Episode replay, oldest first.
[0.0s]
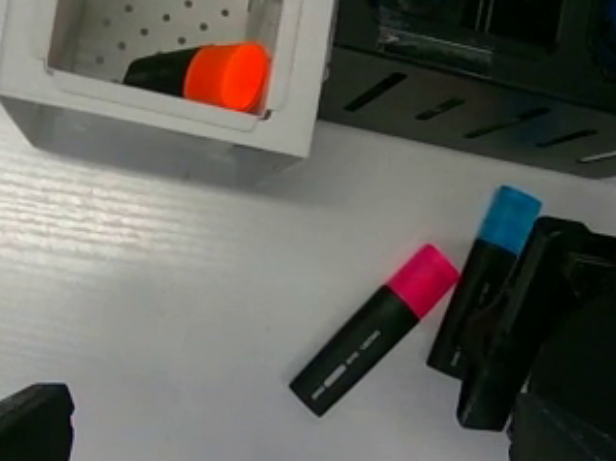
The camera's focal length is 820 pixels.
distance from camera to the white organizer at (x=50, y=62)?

279 mm

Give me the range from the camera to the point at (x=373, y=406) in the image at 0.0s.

424 mm

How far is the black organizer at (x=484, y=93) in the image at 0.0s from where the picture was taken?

324 mm

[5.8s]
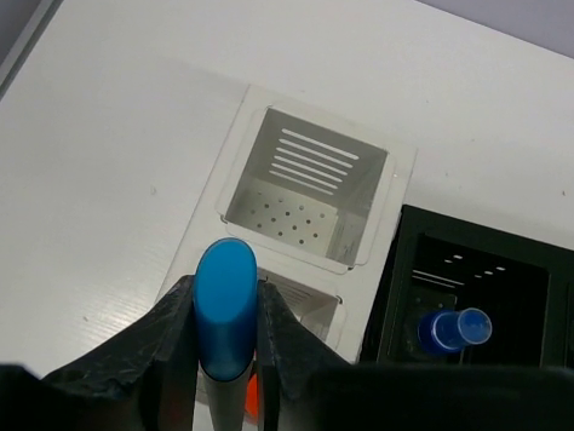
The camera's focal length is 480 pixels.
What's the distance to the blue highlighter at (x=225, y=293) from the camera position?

117 mm

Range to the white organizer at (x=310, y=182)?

351 mm

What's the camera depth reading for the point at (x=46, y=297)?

347 mm

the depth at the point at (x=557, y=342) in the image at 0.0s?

231 mm

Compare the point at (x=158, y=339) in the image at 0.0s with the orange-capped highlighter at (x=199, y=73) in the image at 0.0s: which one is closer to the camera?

The orange-capped highlighter at (x=199, y=73) in the image at 0.0s

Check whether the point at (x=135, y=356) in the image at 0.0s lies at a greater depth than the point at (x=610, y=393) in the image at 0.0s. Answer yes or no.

Yes

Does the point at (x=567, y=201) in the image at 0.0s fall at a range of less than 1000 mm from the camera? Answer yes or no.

Yes

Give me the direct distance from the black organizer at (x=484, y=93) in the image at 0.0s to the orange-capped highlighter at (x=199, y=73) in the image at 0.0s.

111 mm

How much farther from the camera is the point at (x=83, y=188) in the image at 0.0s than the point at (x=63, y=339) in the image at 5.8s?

59 mm

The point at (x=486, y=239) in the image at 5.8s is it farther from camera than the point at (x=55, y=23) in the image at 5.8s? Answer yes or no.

No

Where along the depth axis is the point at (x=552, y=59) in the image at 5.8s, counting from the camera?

490 mm

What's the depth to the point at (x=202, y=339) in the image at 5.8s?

93 mm

